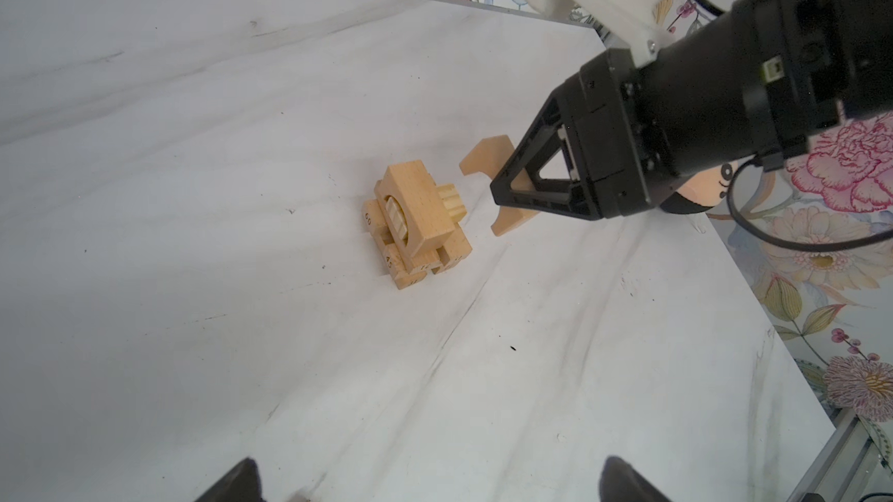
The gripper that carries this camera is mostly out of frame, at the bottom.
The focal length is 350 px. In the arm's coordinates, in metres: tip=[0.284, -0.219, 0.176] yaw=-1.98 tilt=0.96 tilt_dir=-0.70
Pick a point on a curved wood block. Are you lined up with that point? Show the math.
Curved wood block: at (484, 154)
Spot straight below the gripper: (336, 466)
Gap right in the image: about 0.067 m
Gap up in the image: about 0.186 m
Image right, in the arm's axes = (cos(yaw), sin(yaw)) = (cos(-1.98), sin(-1.98)) = (-0.398, -0.917)
Image up, in the arm's axes = (-sin(yaw), cos(yaw)) = (0.917, -0.398)
Move = gap right * image right + gap up * image up = 0.067 * (-0.398, -0.917) + 0.186 * (0.917, -0.398) = (0.144, -0.135) m
Goal = tip + move = (0.284, -0.219) + (0.144, -0.135) = (0.428, -0.354) m
Length of the move = sqrt(0.144^2 + (-0.135)^2) = 0.197 m
Lined up (within 0.02 m)? 0.197 >= 0.02, so no
